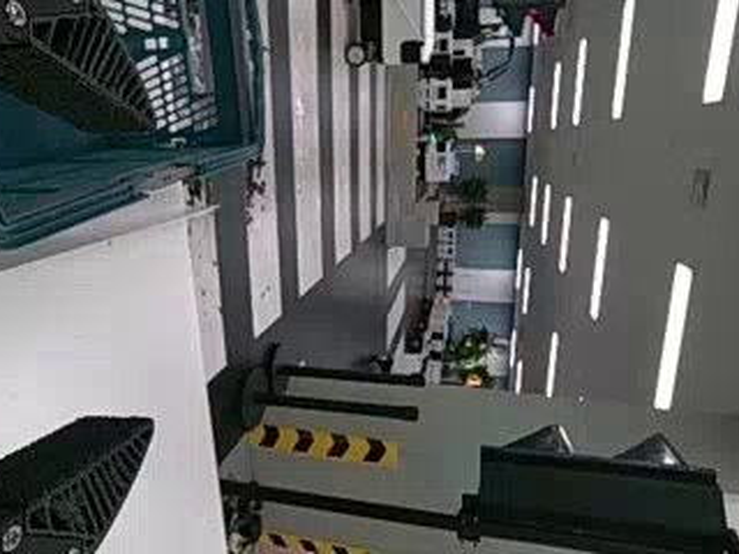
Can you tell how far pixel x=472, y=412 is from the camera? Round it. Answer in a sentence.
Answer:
The range from the camera to pixel x=472, y=412 is 293 cm.
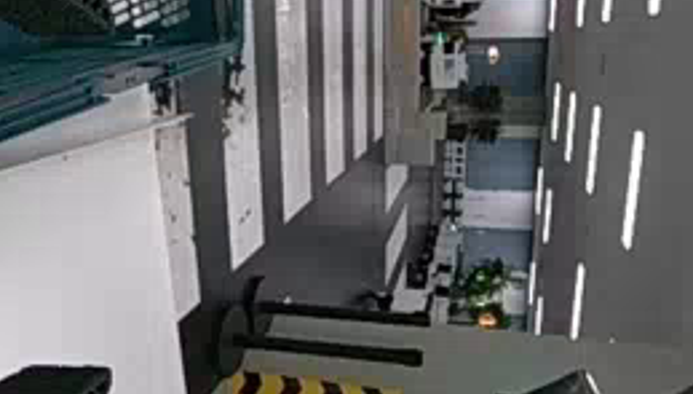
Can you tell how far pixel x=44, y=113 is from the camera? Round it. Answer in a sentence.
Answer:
The range from the camera to pixel x=44, y=113 is 24 cm.
